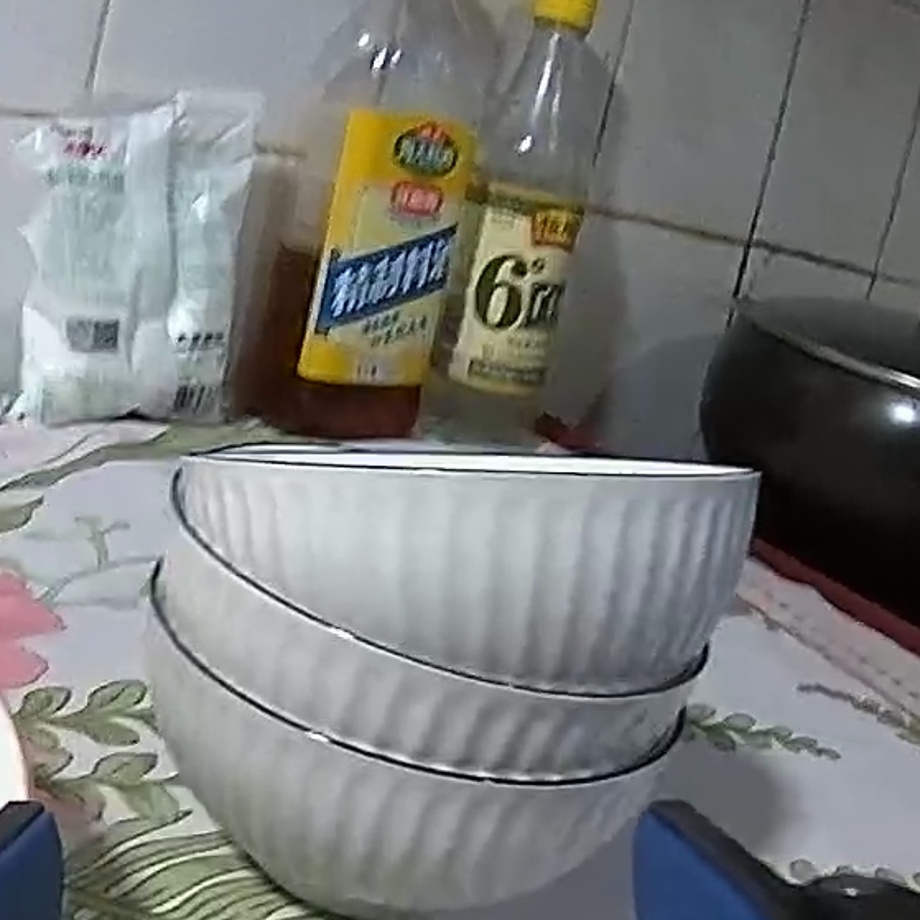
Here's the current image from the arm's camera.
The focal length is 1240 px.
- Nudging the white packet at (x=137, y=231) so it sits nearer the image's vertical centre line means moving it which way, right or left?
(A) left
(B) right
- (B) right
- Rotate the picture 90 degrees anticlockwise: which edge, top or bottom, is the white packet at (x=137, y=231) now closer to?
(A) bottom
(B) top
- (A) bottom
